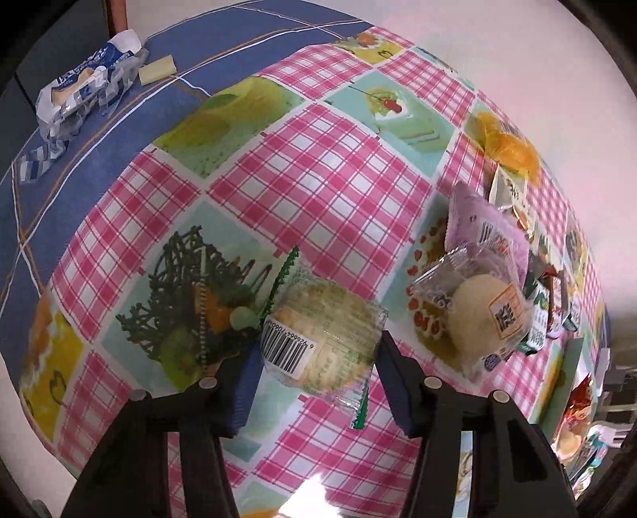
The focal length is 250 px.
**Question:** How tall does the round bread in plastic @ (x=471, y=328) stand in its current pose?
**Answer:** 4.4cm

